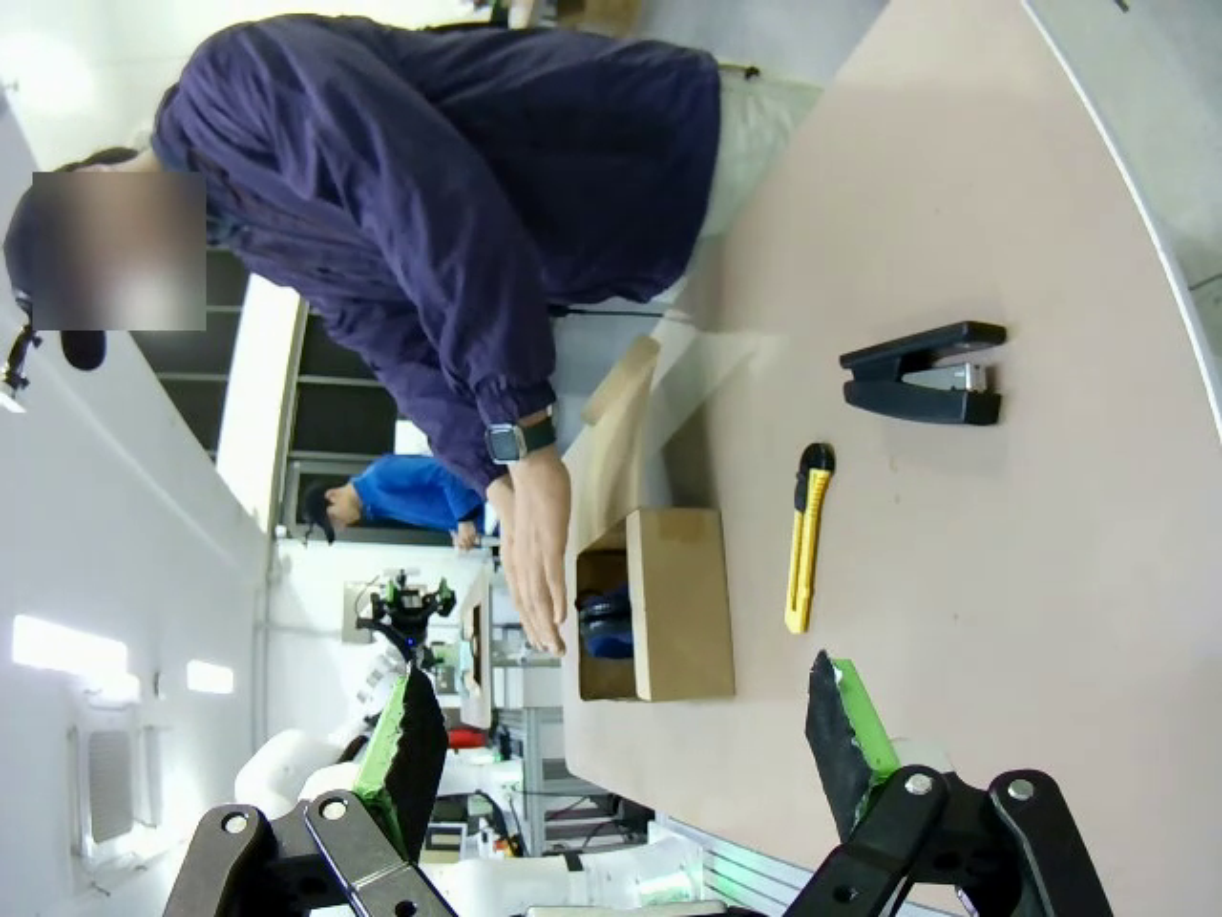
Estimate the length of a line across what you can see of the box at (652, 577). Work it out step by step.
Actual span: about 17.7 cm
Opposite edges: (651, 508), (656, 699)
Span in the image = sqrt((656 - 651)^2 + (699 - 508)^2) = 191 px
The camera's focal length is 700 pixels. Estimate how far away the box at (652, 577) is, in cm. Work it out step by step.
Distance = focal length * actual span / span in the image = 700 * 17.7 / 191 = 64.9 cm
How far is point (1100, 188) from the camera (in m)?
0.261
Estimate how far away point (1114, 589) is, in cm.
26.1
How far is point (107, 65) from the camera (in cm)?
277.0
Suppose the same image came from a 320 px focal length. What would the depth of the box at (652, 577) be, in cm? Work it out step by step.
Distance = focal length * actual span / span in the image = 320 * 17.7 / 191 = 29.7 cm
